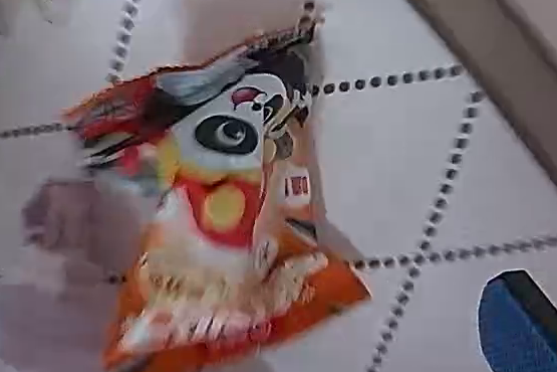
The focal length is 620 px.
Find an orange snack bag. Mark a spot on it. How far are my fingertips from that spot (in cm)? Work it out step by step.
Where the fingertips would meet: pixel (227, 269), depth ≈ 12.9 cm
Orange snack bag: pixel (231, 275), depth ≈ 16.1 cm
Ahead = object depth - fingertip depth = 16.1 - 12.9 = 3.2 cm
Right of the fingertips ≈ 0.1 cm
Down from the fingertips ≈ 1.1 cm
Total distance = √(ahead² + right² + down²) = √(3.2² + 0.1² + 1.1²) = 3.4 cm
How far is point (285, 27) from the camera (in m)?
0.190
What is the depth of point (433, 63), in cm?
17.9
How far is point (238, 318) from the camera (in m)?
0.162
